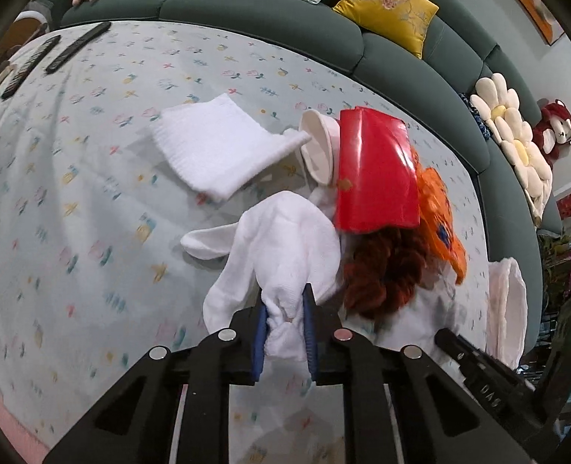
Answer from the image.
Query: What's the distance to the surface at column 386, row 359 from the camera position?
Result: 6.8 centimeters
Query: Estimate the camera's range to the surface at column 320, row 232.
Result: 13.5 centimeters
Query: Compute the depth of the surface at column 462, row 248 in camera coordinates.
Result: 21.9 centimeters
Query: Can you measure the surface at column 449, row 176 to the surface at column 386, row 359?
Result: 36.6 centimeters
Query: Of the two, the surface at column 173, row 182 and the surface at column 449, row 176, which one is farther back?
Result: The surface at column 449, row 176
Query: Camera-to-surface at column 201, row 358 range?
Result: 6.3 centimeters
Query: Say the depth of the surface at column 129, row 278.
Result: 12.7 centimeters
Query: Estimate the real-world distance between the surface at column 173, row 182 and the surface at column 129, row 278.
Result: 7.9 centimeters
